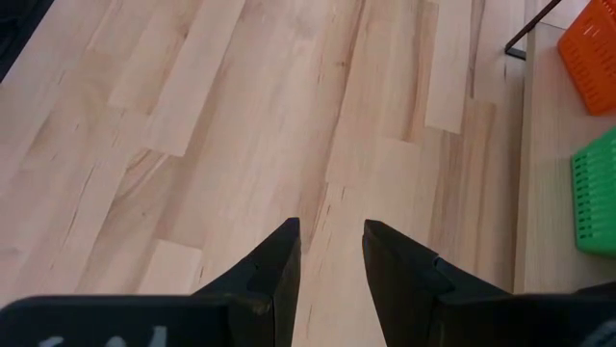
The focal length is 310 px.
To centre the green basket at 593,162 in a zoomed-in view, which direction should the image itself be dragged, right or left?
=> Left
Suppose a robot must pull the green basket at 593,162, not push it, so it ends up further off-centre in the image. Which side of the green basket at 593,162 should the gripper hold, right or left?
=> Right
